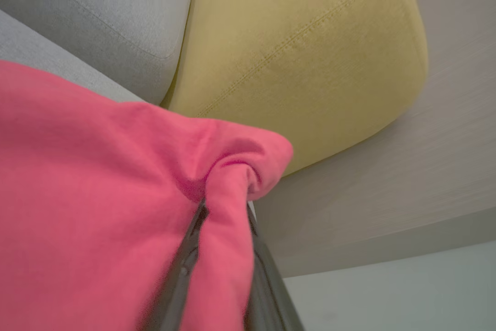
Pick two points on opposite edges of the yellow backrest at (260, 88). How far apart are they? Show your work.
True span ≈ 45.6 cm
Edges: (170, 88), (421, 88)
Apparent span = 421 - 170 = 251 px
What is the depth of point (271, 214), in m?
0.552
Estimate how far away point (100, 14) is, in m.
0.333
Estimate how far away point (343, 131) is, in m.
0.416
